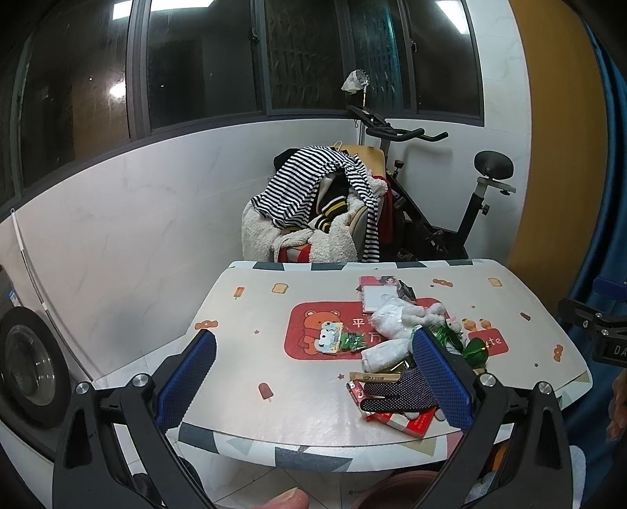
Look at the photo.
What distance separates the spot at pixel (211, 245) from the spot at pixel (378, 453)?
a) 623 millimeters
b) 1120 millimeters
b
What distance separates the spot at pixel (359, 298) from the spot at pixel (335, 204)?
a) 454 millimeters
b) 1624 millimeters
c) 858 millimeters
a
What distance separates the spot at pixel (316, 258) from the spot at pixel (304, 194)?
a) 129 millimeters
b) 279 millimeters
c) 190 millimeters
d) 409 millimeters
b
